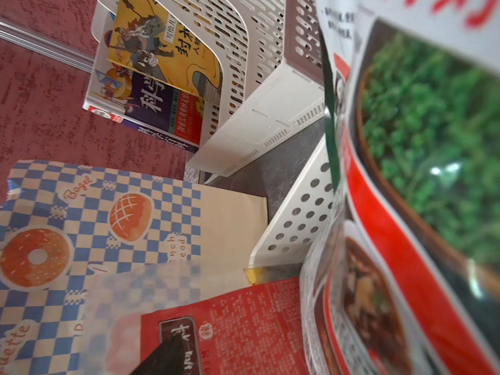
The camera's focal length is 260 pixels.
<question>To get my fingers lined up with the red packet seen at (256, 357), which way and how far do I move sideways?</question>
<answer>For the red packet seen at (256, 357): 1.7 centimetres to the left.</answer>
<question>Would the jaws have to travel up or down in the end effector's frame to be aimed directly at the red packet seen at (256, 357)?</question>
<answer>In the end effector's frame, pointing straight at the red packet seen at (256, 357) requires the gripper to move down.</answer>
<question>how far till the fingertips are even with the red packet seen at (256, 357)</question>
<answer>4.7 centimetres ahead.</answer>
